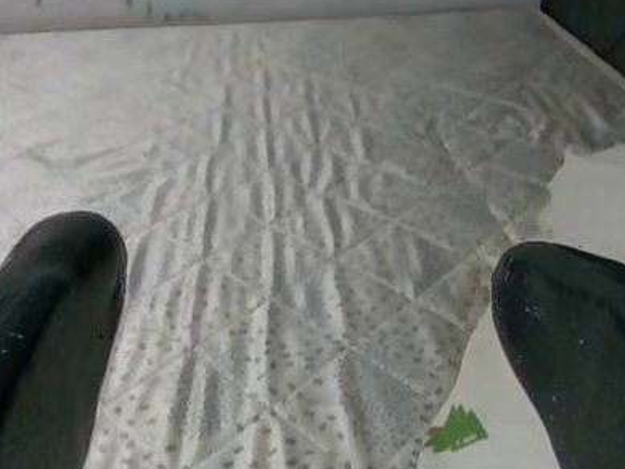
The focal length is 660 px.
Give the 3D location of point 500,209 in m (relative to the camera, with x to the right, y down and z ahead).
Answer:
(0.217, -0.029, 0.775)

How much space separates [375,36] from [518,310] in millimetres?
1202

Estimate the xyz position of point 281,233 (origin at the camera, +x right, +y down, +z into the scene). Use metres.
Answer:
(-0.036, -0.001, 0.736)

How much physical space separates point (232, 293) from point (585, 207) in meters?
0.343

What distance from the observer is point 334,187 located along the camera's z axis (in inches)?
32.09

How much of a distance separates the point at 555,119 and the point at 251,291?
55.4 cm

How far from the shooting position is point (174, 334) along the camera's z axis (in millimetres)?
608

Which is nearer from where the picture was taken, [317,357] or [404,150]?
[317,357]

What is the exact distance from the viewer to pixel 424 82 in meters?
1.062

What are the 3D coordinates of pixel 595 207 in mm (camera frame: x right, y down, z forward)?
(251, -24, 598)

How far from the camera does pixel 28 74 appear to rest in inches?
44.49

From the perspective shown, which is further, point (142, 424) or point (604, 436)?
point (142, 424)

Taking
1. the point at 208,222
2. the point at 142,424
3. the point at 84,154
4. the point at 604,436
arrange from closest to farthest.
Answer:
the point at 604,436 → the point at 142,424 → the point at 208,222 → the point at 84,154

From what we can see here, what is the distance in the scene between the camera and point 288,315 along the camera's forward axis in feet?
2.065

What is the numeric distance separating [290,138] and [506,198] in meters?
0.305

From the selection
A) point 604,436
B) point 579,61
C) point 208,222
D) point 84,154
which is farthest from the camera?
point 579,61

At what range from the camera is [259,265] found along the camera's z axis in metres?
0.691

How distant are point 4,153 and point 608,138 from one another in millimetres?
837

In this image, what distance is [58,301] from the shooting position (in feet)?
0.243

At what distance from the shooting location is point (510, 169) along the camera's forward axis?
85.0cm

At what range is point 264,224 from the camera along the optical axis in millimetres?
751

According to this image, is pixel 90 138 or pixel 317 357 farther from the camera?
pixel 90 138

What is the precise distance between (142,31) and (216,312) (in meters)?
0.861
